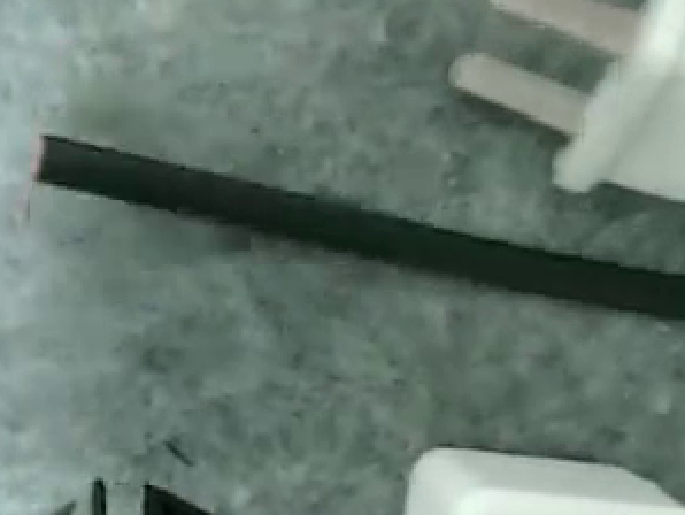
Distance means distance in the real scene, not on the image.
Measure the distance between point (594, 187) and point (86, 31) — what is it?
6.4 centimetres

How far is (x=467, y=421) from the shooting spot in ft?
0.439

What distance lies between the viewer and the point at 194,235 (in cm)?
12.5

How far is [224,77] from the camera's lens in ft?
0.403

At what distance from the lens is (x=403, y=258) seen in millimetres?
128

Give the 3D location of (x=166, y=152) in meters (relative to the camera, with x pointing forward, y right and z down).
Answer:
(0.123, -0.021, -0.012)

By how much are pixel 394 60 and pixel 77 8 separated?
37 millimetres

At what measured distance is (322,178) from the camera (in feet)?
0.415

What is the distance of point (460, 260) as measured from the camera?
0.424 ft

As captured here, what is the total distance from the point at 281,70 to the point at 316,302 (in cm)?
2.8

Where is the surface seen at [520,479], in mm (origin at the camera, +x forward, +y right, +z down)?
(120, 20, 25)

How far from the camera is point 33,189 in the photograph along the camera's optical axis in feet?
0.397

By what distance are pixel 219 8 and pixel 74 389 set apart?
0.049m

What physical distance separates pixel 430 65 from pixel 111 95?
1.49 inches

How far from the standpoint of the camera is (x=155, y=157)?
12.3cm

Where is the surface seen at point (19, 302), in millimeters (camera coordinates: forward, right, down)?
(122, -39, 5)

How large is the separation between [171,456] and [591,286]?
5.6 centimetres

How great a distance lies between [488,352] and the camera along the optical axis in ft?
0.436
